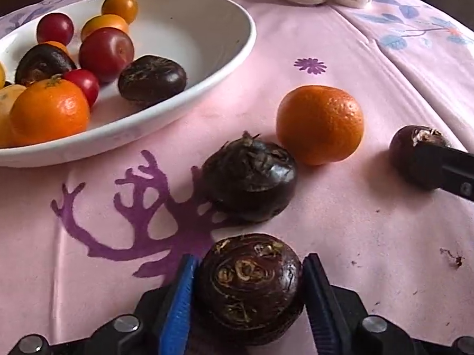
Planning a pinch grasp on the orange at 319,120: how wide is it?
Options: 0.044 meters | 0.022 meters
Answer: 0.044 meters
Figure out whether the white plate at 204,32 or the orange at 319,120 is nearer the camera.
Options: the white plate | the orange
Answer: the orange
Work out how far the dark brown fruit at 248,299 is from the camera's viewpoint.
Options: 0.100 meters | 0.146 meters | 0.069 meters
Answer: 0.100 meters
